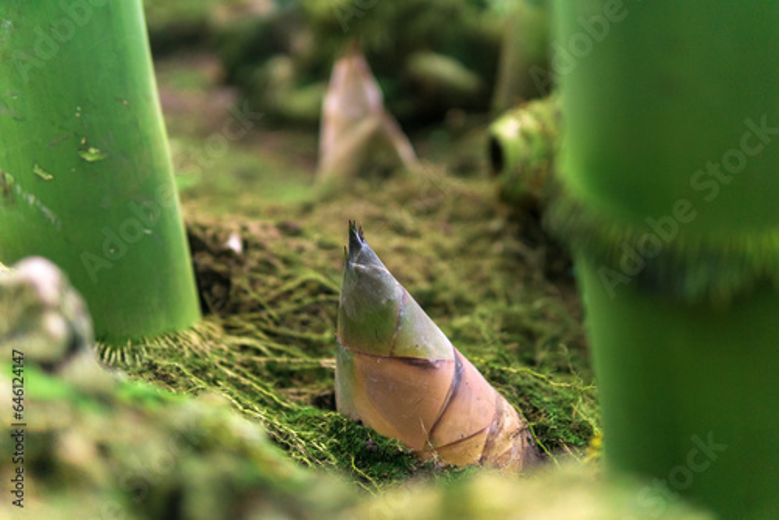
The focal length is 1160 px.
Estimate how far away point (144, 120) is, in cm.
115.5
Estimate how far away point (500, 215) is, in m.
1.813
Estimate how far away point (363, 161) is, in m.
2.058
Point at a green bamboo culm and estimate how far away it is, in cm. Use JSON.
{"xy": [525, 151], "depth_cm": 177.8}
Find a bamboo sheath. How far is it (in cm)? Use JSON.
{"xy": [416, 374], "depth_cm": 98.0}
